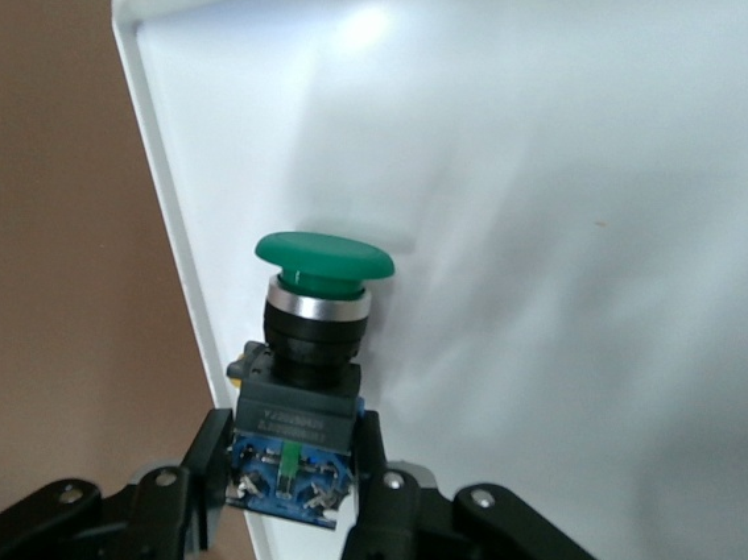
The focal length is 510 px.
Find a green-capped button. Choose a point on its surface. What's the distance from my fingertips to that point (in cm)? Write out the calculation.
Where the fingertips would meet: pixel (295, 440), depth ≈ 16.4 cm
Green-capped button: pixel (327, 266), depth ≈ 14.4 cm
Ahead = object depth - fingertip depth = 14.4 - 16.4 = -2.0 cm
Right of the fingertips ≈ 1.0 cm
Down from the fingertips ≈ -5.6 cm
Distance = √(ahead² + right² + down²) = √((-2.0)² + 1.0² + (-5.6)²) = 6.0 cm
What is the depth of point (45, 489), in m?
0.110
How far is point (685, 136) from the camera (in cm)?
13.4
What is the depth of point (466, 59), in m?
0.147
